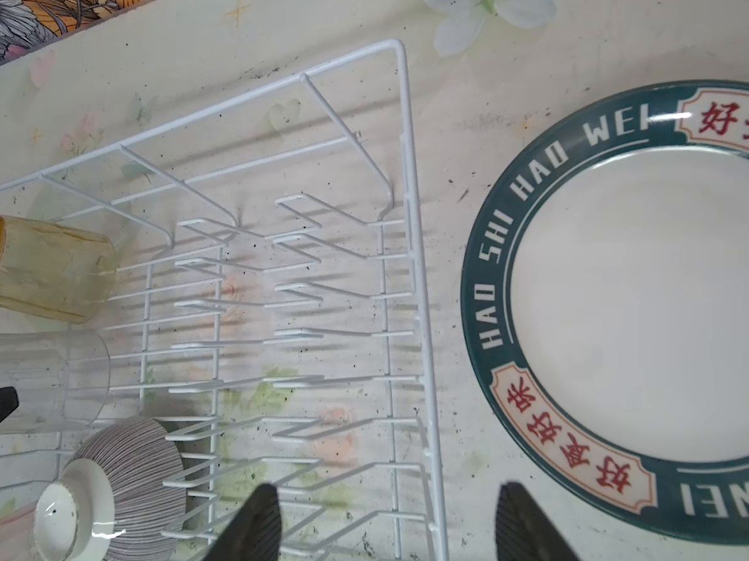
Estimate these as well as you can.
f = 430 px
At which pixel can you see the green-rimmed plate, and how far away, in inches? <712, 309>, 8.4 inches
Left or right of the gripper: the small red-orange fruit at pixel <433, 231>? This photo doesn't show any small red-orange fruit.
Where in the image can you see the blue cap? I can't spot any blue cap.
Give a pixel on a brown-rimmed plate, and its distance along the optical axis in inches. I'd need a view that shows the brown-rimmed plate, and this one doesn't.
